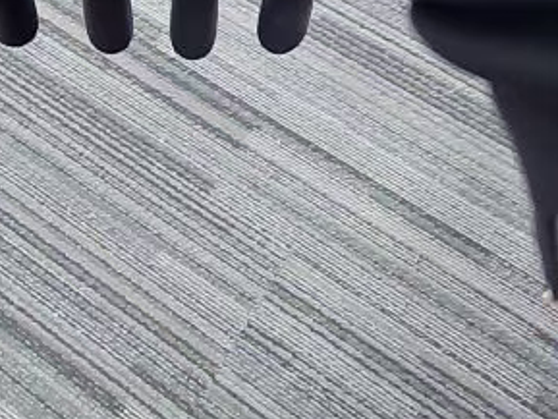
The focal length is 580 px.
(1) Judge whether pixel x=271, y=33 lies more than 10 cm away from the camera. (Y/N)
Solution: Y.
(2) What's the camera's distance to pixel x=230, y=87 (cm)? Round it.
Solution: 58 cm.
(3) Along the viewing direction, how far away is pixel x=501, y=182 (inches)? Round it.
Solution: 23 in.
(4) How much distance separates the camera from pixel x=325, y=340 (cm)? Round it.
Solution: 53 cm.
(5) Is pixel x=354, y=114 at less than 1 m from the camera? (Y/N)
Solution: Y.
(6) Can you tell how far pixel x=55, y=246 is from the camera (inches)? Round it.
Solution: 20 in.
